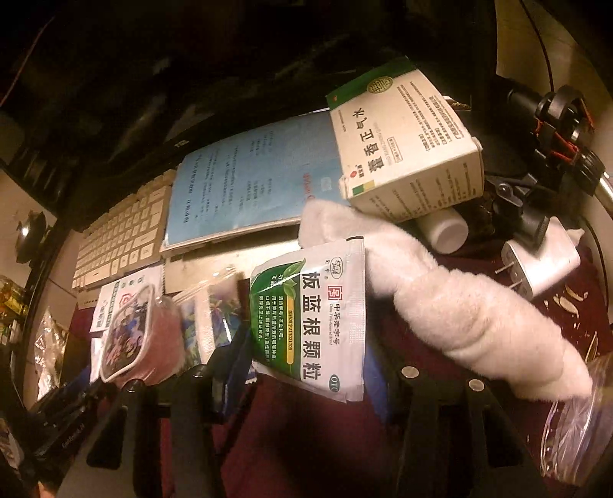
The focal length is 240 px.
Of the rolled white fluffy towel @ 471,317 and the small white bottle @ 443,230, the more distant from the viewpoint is the small white bottle.
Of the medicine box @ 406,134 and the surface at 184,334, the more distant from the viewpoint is the surface at 184,334.
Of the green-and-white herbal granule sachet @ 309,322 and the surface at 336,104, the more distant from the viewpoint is the surface at 336,104.
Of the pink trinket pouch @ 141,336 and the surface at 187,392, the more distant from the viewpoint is the pink trinket pouch @ 141,336.
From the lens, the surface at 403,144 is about 9.4 centimeters away.
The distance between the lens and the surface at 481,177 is 8.3 centimeters.
